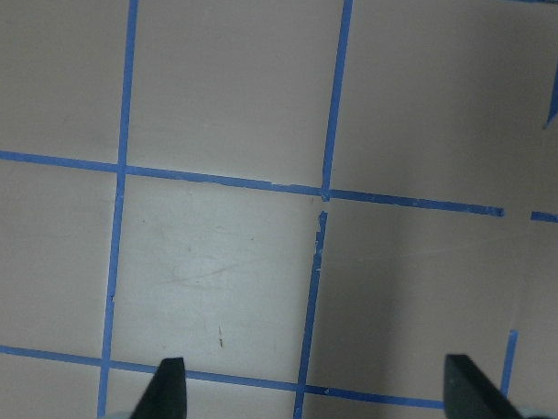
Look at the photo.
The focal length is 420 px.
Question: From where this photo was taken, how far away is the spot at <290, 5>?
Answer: Maybe 474 mm.

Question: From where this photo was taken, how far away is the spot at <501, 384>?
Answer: Maybe 505 mm.

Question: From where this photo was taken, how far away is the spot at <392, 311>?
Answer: Maybe 501 mm.

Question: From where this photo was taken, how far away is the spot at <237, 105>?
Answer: Maybe 486 mm.

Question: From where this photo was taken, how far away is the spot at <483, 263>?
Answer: Maybe 492 mm.

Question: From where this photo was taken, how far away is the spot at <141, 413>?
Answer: Maybe 112 mm.

